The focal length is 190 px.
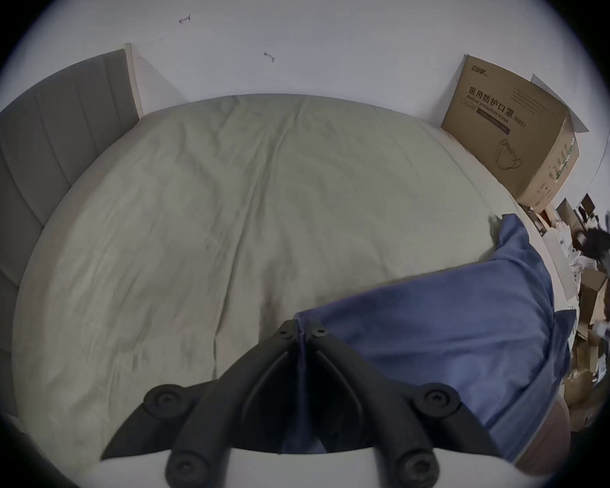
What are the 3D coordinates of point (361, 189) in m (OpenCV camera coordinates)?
(0.081, -0.078, 0.262)

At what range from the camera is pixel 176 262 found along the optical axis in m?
0.167

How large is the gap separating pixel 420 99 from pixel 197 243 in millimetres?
1099

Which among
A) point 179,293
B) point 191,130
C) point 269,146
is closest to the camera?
point 179,293

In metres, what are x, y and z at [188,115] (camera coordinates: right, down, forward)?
(-0.354, -0.393, 0.434)

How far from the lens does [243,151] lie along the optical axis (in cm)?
29.6

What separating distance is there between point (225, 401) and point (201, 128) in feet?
1.663

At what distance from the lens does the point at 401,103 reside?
68.9 centimetres

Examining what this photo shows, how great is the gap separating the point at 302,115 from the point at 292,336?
0.520 metres

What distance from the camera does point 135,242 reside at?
173 millimetres

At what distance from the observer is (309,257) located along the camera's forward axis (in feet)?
0.617

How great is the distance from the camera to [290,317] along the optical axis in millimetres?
152

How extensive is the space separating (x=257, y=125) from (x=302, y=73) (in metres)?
0.464

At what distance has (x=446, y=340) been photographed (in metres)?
0.142

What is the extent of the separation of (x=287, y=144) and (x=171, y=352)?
13.79 inches

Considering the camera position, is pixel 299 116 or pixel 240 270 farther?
pixel 299 116

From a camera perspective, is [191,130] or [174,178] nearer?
[174,178]

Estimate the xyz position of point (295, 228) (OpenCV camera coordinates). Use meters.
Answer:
(-0.010, -0.016, 0.206)

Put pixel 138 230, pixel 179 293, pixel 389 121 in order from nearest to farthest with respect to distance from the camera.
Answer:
pixel 179 293 < pixel 138 230 < pixel 389 121

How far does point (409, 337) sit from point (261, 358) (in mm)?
139

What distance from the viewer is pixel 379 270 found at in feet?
0.614

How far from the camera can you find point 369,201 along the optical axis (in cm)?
24.8

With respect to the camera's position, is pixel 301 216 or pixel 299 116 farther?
pixel 299 116
